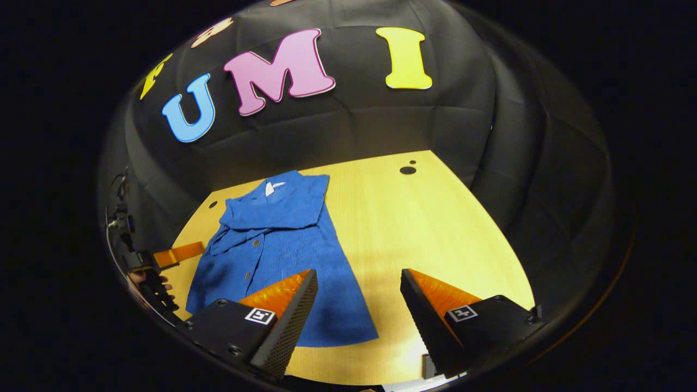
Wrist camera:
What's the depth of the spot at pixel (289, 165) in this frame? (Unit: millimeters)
672 millimeters
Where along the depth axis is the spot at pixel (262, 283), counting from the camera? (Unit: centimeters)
26.8 centimeters
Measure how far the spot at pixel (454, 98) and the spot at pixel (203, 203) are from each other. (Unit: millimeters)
1263 millimeters
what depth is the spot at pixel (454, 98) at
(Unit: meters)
0.460 meters
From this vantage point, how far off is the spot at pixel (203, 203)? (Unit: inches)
26.2 inches
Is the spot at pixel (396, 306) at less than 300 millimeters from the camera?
yes
